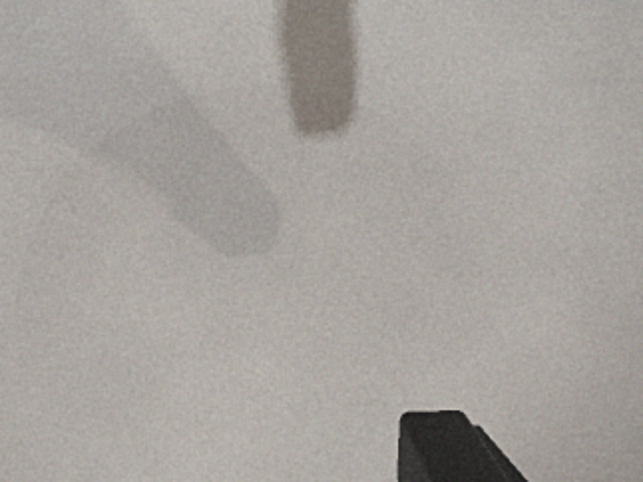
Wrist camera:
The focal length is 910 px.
(1) Looking at this photo, what's the depth of the bowl @ (212, 160)?
1: 3.9 centimeters
2: 13.9 centimeters
3: 7.4 centimeters
Solution: 2
(2) How far is the point at (128, 8) located from the bowl @ (212, 160)?
1: 5.0 centimeters
2: 18.4 centimeters
3: 2.6 centimeters
4: 9.6 centimeters
Solution: 3
(3) Estimate depth: the point at (212, 202).
1: 14.1 centimeters
2: 27.3 centimeters
Solution: 1
(4) How far is the point at (128, 8) from where the picture was taken?
1: 2.8 centimeters
2: 12.7 centimeters
3: 4.7 centimeters
4: 7.7 centimeters
Solution: 2
